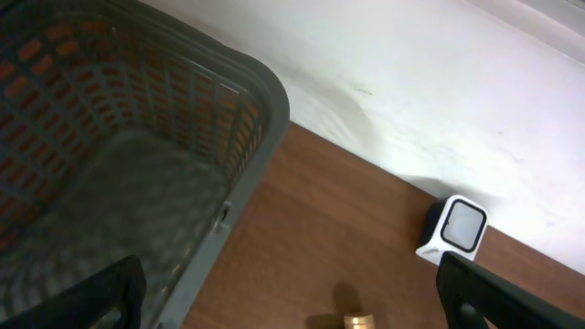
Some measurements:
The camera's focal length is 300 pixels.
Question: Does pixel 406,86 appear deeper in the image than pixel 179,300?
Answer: Yep

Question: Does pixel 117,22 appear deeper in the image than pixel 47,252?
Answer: Nope

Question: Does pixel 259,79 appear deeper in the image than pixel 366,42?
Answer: Nope

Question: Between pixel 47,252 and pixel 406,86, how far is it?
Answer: 0.585 m

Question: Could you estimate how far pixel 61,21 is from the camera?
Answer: 0.328 m

